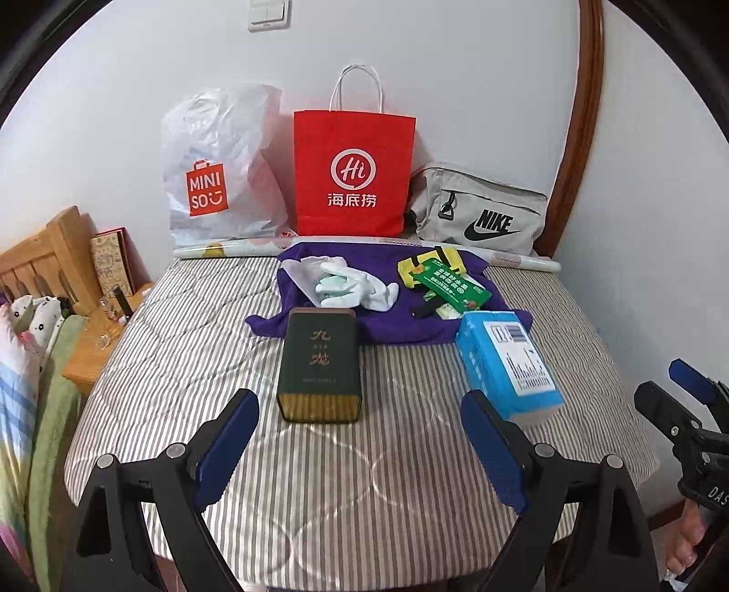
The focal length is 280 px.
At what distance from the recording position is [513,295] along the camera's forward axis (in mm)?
499

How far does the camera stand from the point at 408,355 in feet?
1.208

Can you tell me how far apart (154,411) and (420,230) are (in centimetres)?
60.3

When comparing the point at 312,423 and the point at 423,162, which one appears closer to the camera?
the point at 312,423

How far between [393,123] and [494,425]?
52.3 centimetres

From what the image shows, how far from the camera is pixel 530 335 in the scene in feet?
1.361

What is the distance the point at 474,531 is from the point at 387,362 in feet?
0.768

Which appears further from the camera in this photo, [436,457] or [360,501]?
[436,457]

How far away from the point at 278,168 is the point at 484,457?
603 mm

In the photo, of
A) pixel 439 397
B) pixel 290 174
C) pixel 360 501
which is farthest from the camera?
pixel 290 174

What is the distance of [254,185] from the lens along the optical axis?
0.441 metres

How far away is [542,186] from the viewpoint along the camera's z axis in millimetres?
623

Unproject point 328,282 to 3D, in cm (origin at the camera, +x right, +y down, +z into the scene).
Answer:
(-4.8, -5.0, 41.5)

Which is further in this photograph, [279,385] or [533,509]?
[279,385]

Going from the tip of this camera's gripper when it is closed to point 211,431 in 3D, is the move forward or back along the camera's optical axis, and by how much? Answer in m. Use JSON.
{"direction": "back", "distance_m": 0.054}

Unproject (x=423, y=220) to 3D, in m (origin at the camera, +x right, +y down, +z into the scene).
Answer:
(0.141, -0.211, 0.589)

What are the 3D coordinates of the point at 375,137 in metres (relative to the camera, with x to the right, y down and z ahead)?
(0.028, -0.329, 0.444)

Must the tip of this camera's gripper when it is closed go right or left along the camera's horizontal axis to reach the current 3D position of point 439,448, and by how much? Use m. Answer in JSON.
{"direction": "right", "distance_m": 0.087}

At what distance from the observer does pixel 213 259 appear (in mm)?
502

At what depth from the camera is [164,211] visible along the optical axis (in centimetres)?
57.8

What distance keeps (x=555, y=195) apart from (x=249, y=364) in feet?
2.886

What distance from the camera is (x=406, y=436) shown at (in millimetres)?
281

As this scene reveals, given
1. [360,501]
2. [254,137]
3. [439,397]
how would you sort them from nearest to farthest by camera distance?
[360,501]
[439,397]
[254,137]

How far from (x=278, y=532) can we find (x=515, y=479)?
0.767 ft

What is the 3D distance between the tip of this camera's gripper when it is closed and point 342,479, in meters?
0.169

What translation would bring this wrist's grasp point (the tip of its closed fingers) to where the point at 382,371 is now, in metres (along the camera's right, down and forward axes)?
(0.027, 0.036, 0.215)

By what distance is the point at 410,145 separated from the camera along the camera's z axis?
458 millimetres
